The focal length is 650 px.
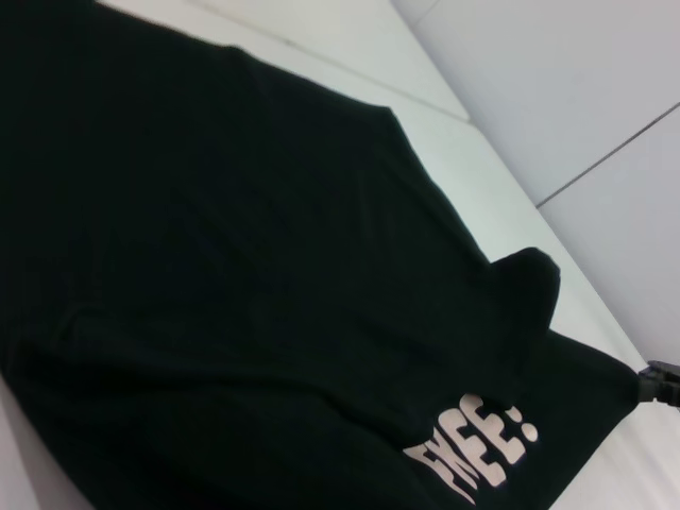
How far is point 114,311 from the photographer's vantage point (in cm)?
27.6

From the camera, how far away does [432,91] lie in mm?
966

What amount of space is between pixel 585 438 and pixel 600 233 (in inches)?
19.99

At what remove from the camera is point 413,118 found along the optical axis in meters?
0.80

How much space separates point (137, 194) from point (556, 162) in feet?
2.67

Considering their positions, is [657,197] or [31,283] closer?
[31,283]

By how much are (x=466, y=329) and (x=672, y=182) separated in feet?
1.89

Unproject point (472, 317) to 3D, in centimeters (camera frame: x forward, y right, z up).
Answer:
(53.0, 11.4, -4.8)

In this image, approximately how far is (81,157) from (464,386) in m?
0.29

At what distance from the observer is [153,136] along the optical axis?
0.37 meters

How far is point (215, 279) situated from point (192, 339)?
4.8 centimetres

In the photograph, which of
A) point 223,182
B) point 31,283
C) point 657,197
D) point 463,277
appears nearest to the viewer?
point 31,283

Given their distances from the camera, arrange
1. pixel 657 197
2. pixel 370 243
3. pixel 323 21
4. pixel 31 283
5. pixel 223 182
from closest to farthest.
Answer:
1. pixel 31 283
2. pixel 223 182
3. pixel 370 243
4. pixel 323 21
5. pixel 657 197

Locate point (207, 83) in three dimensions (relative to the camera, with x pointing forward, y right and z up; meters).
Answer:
(0.455, -0.088, 0.123)

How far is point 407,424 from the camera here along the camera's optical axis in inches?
14.48

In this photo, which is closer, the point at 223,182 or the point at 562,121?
the point at 223,182

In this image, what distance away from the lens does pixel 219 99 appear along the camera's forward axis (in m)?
0.45

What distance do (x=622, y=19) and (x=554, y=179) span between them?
0.800ft

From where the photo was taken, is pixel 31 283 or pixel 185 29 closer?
pixel 31 283

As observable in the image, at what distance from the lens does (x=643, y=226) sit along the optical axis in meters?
0.94

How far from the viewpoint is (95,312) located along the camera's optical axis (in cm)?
26.8

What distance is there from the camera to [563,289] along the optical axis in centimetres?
82.6

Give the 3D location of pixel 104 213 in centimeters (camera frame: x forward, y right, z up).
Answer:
(30.6, -10.7, 2.2)
